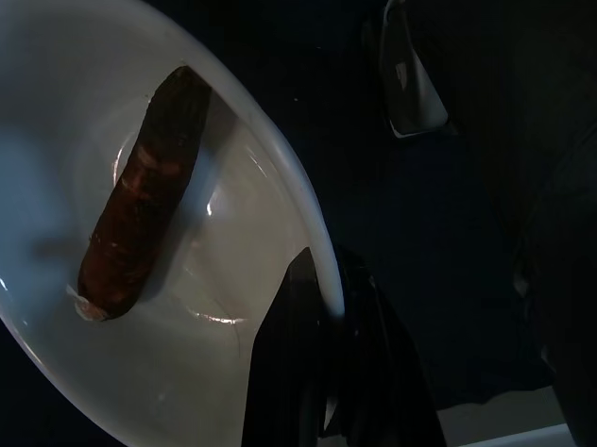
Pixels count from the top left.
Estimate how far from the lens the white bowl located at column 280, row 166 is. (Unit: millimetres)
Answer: 70mm
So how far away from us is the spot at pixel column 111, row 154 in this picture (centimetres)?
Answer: 14.0cm
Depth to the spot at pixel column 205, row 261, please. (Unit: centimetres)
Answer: 14.2cm
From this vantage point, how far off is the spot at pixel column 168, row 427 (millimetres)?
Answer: 137mm
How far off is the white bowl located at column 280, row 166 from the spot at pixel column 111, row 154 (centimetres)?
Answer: 9.7cm
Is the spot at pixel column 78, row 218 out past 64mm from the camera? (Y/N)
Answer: Y
